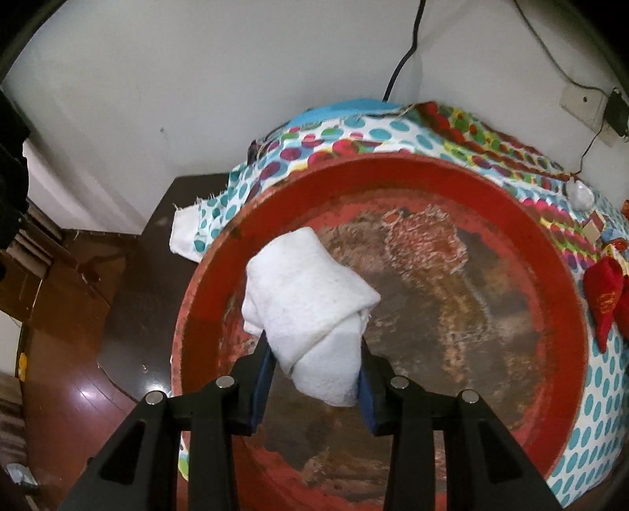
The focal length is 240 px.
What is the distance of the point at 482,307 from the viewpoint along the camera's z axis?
0.155m

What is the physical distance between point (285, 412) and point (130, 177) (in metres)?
0.774

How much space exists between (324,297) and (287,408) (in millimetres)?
95

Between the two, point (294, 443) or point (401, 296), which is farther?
point (401, 296)

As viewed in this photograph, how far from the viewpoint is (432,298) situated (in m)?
0.166

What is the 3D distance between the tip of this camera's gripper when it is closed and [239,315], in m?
0.072

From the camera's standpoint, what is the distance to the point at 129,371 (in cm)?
30.8

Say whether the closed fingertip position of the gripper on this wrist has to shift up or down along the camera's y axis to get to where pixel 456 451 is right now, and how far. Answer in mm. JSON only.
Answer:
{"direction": "down", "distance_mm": 19}

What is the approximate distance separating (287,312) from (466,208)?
20.3cm

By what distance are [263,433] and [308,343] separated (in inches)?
3.86

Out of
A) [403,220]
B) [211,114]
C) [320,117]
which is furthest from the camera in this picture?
[211,114]

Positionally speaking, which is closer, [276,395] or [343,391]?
[343,391]

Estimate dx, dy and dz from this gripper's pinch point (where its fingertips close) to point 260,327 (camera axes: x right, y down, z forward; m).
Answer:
(-0.026, -0.005, -0.008)

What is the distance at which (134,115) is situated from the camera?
340 mm

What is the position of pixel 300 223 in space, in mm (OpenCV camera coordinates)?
(-8, -42, 206)

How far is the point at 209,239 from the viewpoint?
1.190ft

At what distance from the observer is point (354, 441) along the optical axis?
0.129 metres

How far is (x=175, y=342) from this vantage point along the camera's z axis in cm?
13.4

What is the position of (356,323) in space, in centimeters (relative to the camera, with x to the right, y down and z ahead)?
(2.0, 2.2, 9.9)

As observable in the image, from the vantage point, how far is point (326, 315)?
0.317 ft

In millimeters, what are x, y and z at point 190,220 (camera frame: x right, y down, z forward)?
(-235, -100, 425)

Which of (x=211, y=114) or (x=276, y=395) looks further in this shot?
(x=211, y=114)

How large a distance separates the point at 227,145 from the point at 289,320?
44.4 centimetres

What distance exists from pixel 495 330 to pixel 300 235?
0.549 ft

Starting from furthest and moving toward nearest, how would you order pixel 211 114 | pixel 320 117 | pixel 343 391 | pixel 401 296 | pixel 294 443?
pixel 211 114 > pixel 320 117 > pixel 401 296 > pixel 294 443 > pixel 343 391

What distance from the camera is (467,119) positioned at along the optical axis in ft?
0.758

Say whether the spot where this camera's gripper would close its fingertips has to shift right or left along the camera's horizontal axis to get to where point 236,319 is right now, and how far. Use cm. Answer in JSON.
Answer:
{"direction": "left", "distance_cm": 5.6}
